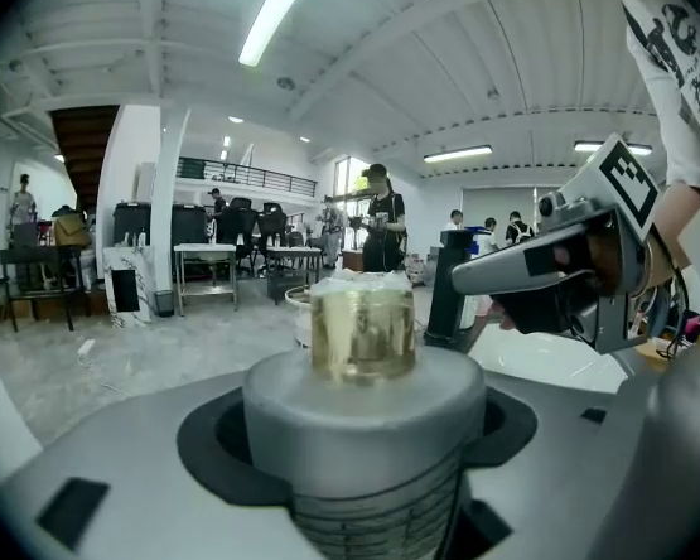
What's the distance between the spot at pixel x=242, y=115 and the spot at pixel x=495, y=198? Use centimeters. approx. 583.1 centimeters
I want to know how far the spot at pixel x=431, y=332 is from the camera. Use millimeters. approx. 337 millimeters
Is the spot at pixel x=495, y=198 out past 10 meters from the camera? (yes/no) no
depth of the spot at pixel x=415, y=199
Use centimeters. approx. 545.6 centimeters
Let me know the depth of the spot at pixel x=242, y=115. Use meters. approx. 2.153 meters
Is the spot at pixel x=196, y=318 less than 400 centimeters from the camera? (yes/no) yes
